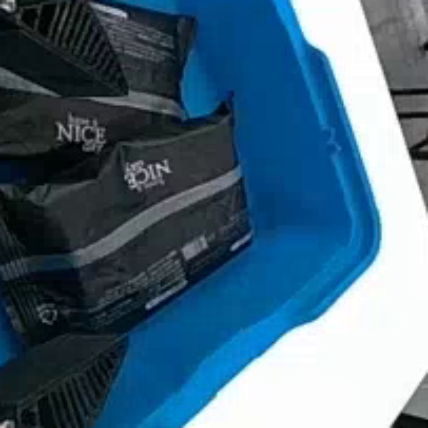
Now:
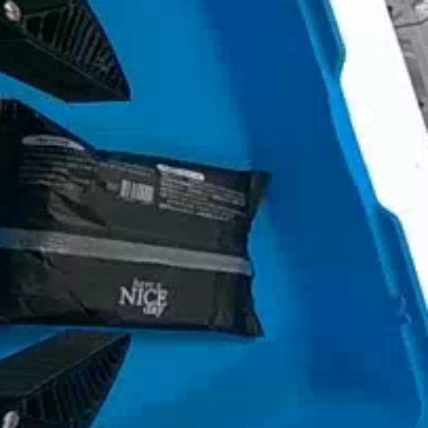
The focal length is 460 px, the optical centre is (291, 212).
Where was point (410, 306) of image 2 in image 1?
[339, 137]
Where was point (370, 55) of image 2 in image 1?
out of view
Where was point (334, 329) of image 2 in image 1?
[272, 170]
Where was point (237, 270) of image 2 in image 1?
[169, 112]
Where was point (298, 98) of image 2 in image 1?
out of view
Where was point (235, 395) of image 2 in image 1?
hidden
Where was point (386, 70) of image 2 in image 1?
out of view
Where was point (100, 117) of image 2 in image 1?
out of view
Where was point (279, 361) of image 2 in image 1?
hidden
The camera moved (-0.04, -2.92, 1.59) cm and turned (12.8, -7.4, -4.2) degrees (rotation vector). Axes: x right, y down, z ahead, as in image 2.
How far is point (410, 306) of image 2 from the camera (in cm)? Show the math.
Same point in image 1: (339, 137)
Lens distortion: small
Corrected for the turn = (339, 137) rotated by (-12.8, 7.4, 4.2) degrees = (401, 246)
Disparity in y = 246 - 306 = -60 px
Pixels from centre = 246 - 212 = 34 px
Depth = (focal length · move down - pixels from centre · move ahead) / disparity = (460 · (-2.92) - 34 · 1.59) / (-60) = (-1343.2 - 54.06) / (-60) = -1397.26 / (-60) = 23.3 cm
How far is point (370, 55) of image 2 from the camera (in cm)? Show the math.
Same point in image 1: out of view, so can't triangulate
Depth ≈ 39.2 cm
